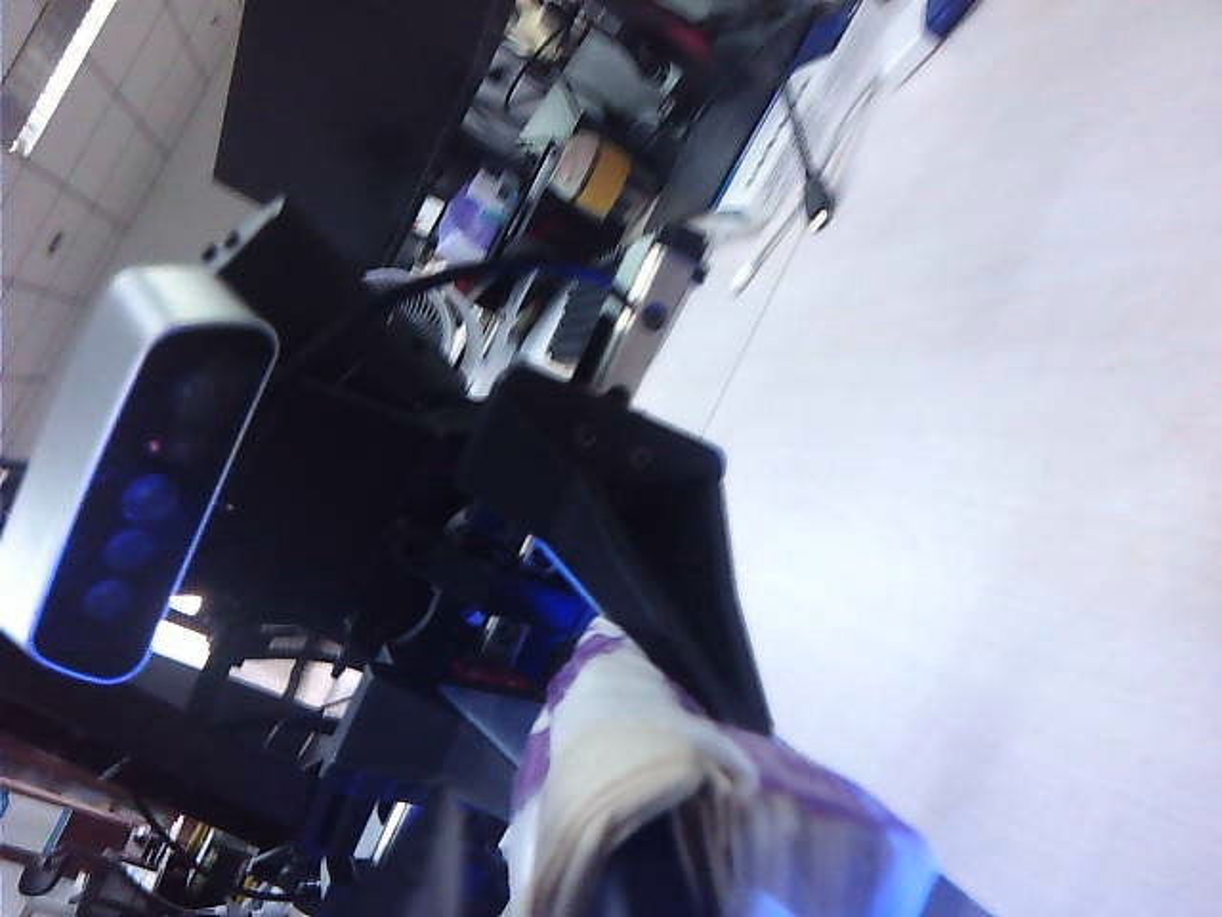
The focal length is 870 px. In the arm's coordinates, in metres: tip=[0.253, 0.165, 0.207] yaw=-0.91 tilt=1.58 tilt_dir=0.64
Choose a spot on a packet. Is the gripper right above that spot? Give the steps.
Packet: at (648, 784)
Going straight down, the gripper lands: below the image
Gap right in the image ~ 0.013 m
Gap up in the image ~ -0.005 m (measured in the arm's xy plane; from this camera angle, the point appears above the landing spot)
Image right, in the arm's axes = (cos(yaw), sin(yaw)) = (cos(-0.91), sin(-0.91)) = (0.614, -0.790)
Image up, in the arm's axes = (-sin(yaw), cos(yaw)) = (0.790, 0.614)
Move = gap right * image right + gap up * image up = 0.013 * (0.614, -0.790) + (-0.005) * (0.790, 0.614) = (0.004, -0.013) m
Goal = tip + move = (0.253, 0.165) + (0.004, -0.013) = (0.257, 0.152) m
Distance to move = sqrt(0.004**2 + (-0.013)**2) = 0.014 m
Lined up (within 0.02 m)? 0.014 < 0.02, so yes
